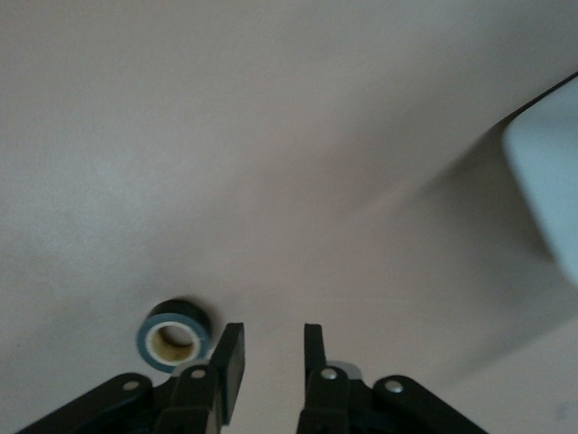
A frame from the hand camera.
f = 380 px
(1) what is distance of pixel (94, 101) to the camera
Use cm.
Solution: 23.6 cm
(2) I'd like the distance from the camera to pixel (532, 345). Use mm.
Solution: 299 mm
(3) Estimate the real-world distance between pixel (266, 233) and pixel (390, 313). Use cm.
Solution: 11.6 cm
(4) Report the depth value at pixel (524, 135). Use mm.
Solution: 225 mm
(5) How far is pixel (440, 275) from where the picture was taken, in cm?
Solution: 27.8 cm
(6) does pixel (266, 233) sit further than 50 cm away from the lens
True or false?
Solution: false
